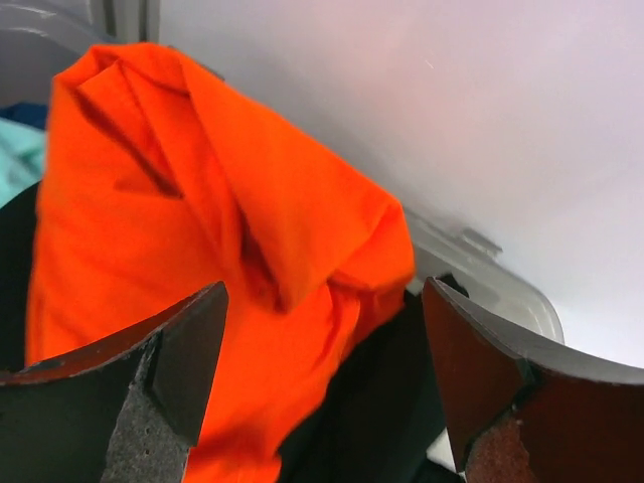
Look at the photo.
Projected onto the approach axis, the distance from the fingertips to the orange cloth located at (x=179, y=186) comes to 0.047 metres.
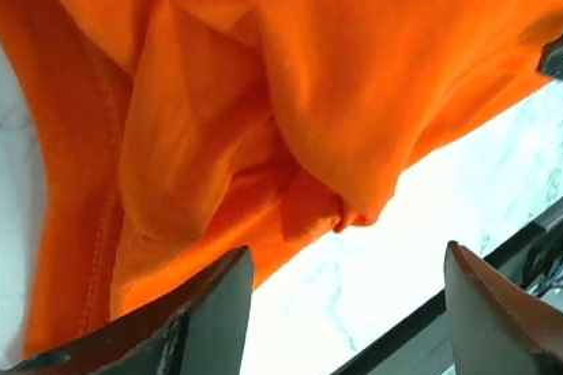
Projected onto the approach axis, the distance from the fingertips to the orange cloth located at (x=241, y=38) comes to 0.034 metres.
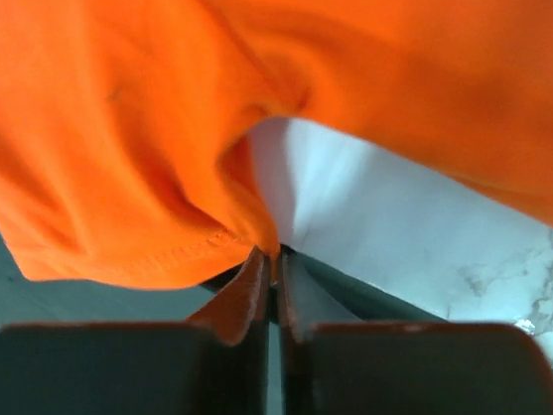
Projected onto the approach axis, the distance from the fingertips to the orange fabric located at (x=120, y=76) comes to 0.023 metres.
